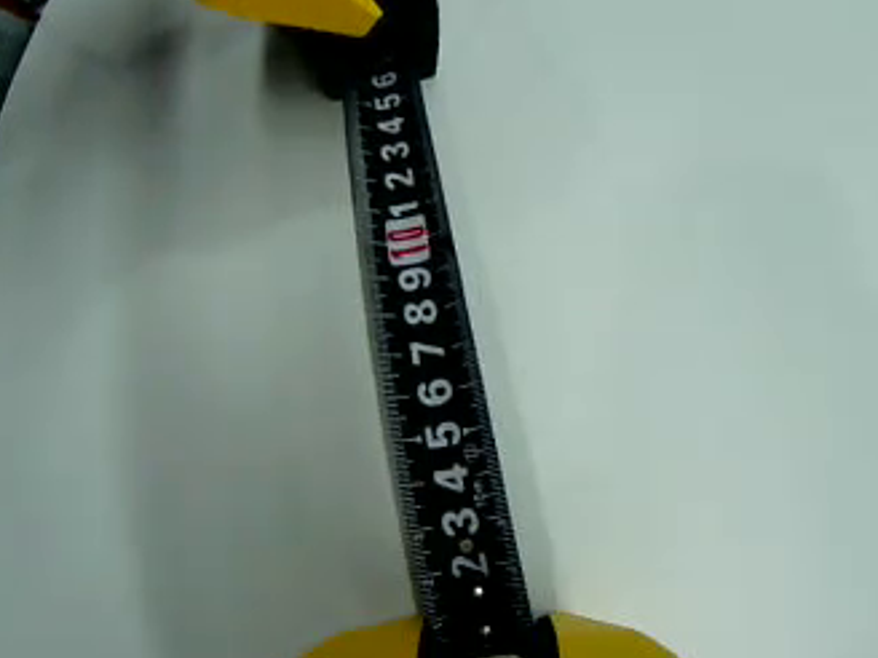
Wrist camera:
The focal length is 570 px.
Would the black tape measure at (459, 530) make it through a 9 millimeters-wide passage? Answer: No.
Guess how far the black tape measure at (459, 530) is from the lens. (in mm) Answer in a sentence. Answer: Relative to the camera, the black tape measure at (459, 530) sits at a depth of 112 millimeters.
